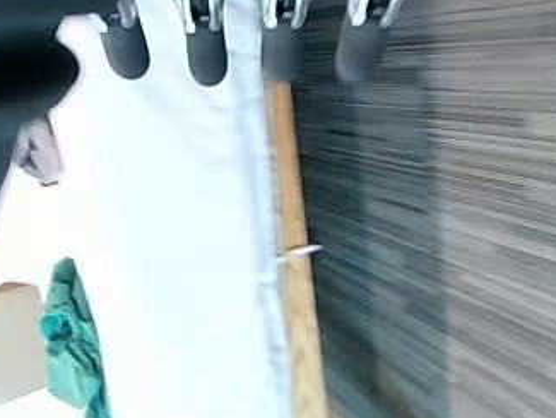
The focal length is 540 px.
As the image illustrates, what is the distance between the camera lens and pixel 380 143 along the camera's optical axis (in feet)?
3.253

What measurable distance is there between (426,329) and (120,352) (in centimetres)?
58.9

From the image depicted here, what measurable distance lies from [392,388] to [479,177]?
0.569 meters

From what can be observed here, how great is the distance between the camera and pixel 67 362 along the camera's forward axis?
2.723 ft

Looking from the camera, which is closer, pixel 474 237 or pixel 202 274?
pixel 202 274

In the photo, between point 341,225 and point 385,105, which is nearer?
point 385,105

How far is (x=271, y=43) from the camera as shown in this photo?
0.169 meters

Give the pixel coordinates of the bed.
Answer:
(201, 324)

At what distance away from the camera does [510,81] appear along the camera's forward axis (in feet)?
2.411

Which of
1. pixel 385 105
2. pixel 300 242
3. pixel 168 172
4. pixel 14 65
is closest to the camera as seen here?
pixel 14 65

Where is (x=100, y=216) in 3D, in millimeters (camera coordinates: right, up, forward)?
(-208, -9, 613)

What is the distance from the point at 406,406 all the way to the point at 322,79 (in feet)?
2.268

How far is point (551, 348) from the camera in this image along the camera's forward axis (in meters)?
0.825

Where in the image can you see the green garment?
(74, 346)

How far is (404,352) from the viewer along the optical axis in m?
1.128

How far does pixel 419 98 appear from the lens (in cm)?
87.8

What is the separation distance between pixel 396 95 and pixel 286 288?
38.4 cm

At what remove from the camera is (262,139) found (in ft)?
2.213

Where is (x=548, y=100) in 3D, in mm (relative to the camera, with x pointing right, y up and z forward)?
(333, 137, 701)
